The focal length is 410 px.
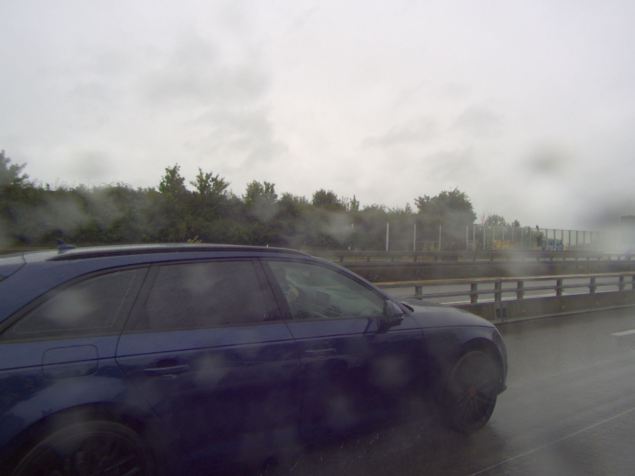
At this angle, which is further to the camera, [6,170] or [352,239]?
[352,239]

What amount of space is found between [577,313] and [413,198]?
2095 inches

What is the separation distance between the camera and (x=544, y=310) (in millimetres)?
9252

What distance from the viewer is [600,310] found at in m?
10.1

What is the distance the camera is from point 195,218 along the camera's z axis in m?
38.8

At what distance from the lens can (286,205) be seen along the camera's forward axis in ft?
151

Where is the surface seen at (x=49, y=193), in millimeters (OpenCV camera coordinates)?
(-22000, -3549, 32474)

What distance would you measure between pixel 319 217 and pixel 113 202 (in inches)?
911

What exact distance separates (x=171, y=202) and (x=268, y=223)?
33.3 ft

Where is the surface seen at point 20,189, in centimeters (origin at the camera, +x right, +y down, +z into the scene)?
(-2457, -387, 3265)

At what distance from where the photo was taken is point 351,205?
54797mm

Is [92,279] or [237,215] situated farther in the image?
[237,215]

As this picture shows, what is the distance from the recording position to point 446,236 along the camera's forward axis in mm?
52803

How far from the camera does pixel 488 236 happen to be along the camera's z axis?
184 ft

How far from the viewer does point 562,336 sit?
954 cm

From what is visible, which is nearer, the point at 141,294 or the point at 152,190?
the point at 141,294

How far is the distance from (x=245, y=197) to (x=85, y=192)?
14934mm

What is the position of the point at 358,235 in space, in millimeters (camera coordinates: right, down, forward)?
(4569, -264, 47521)

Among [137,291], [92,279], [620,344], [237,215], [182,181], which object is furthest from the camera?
[237,215]

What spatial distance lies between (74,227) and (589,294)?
33.4 meters

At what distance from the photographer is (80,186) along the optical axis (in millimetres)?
38382

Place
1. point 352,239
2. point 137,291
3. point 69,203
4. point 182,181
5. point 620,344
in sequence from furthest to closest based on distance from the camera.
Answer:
point 352,239
point 182,181
point 69,203
point 620,344
point 137,291

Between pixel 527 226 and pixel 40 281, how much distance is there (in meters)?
66.4
